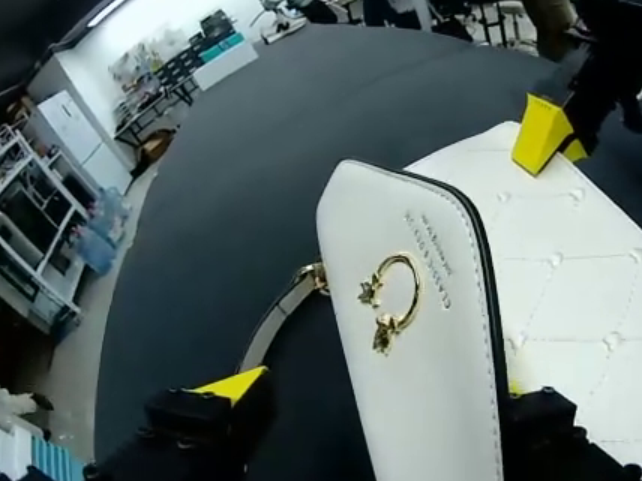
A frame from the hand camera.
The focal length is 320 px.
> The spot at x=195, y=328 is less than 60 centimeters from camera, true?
Yes
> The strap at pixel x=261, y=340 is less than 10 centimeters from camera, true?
No
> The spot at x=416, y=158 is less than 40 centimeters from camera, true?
Yes
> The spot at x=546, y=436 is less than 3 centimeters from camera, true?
No
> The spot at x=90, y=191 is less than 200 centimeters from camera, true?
No
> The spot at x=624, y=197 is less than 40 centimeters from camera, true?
Yes
